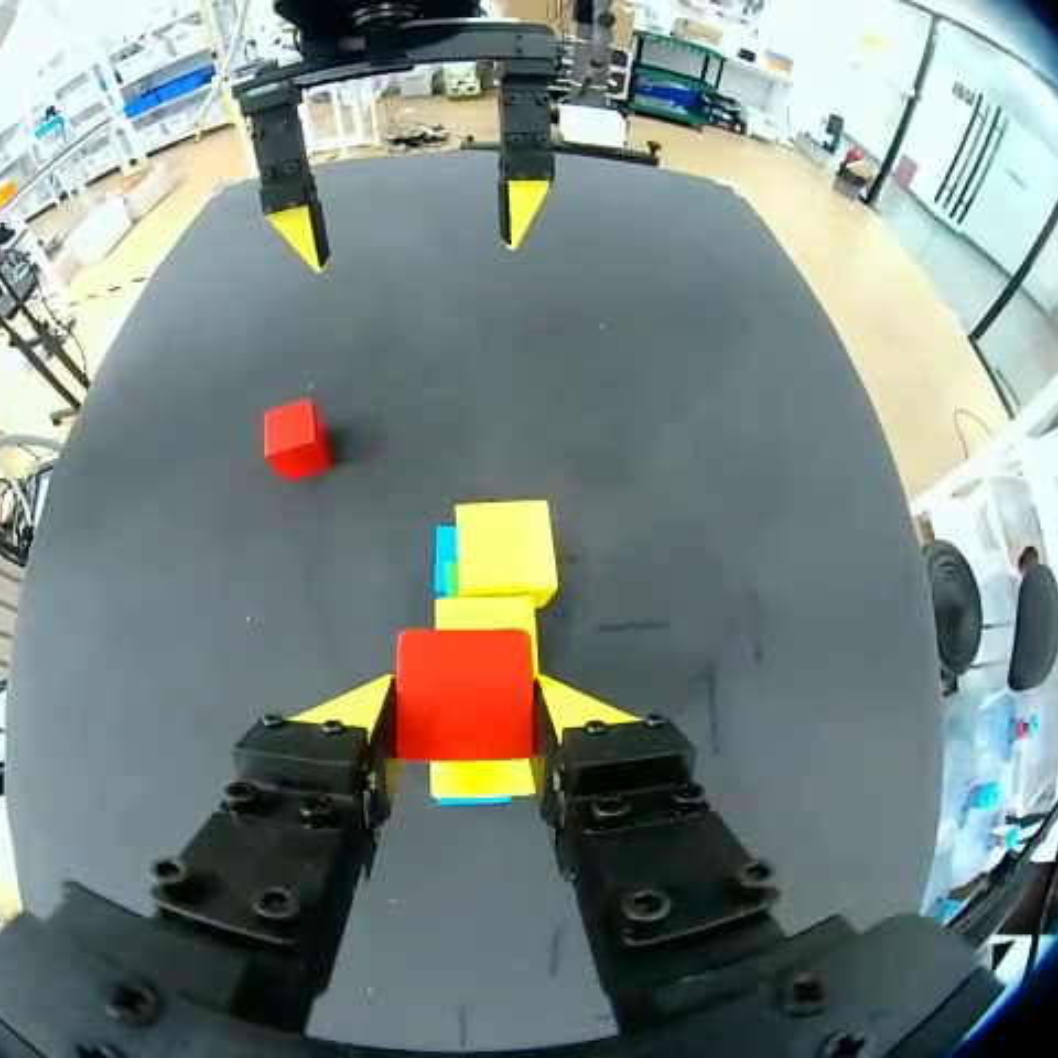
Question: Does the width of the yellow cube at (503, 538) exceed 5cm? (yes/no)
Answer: no

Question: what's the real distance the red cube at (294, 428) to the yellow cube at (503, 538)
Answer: around 14.9cm

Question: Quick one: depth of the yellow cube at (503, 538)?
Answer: around 14.3cm

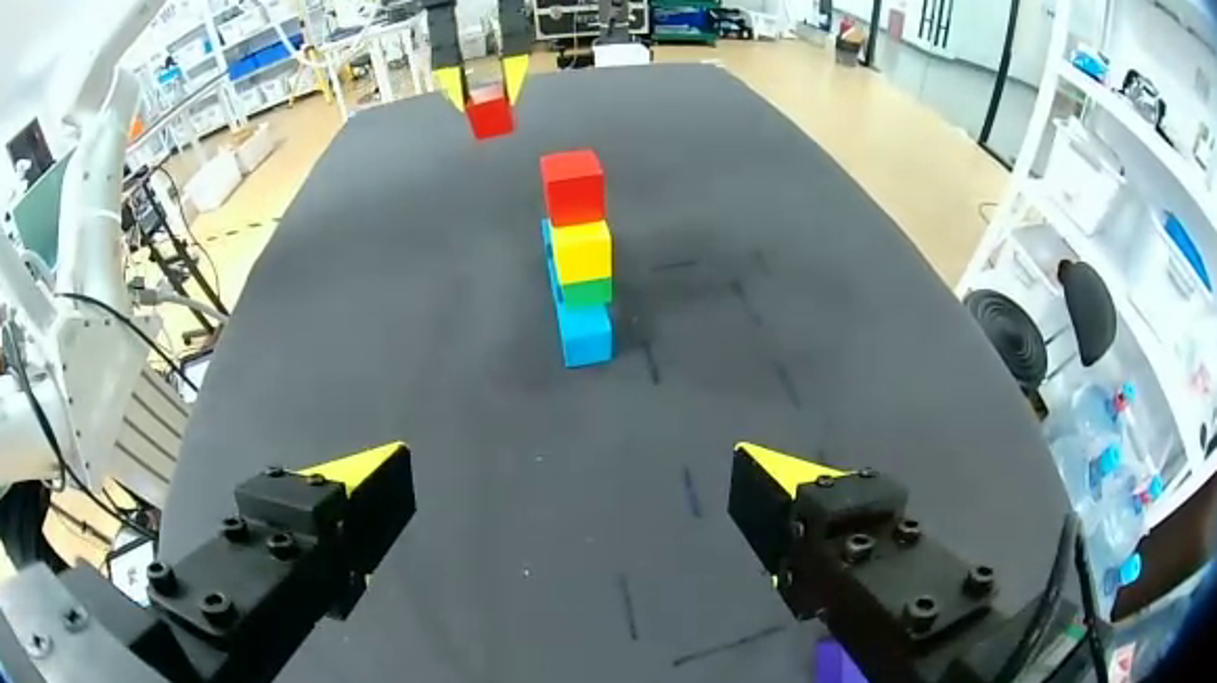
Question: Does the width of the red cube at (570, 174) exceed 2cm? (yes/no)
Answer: yes

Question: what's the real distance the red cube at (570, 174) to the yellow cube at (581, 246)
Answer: around 3.8cm

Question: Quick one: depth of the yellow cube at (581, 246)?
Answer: around 23.4cm

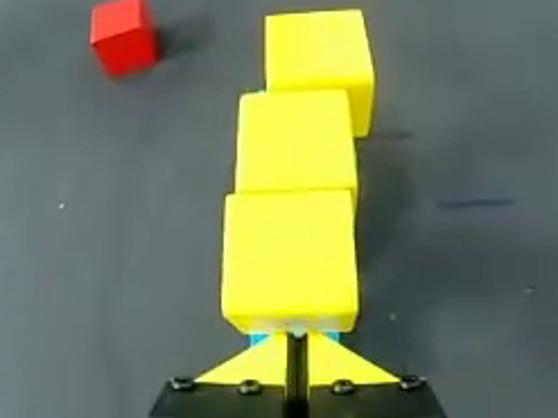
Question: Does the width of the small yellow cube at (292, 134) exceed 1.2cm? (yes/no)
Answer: yes

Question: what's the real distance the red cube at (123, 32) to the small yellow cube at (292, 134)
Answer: around 16.0cm

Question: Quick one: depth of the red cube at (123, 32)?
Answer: around 22.9cm

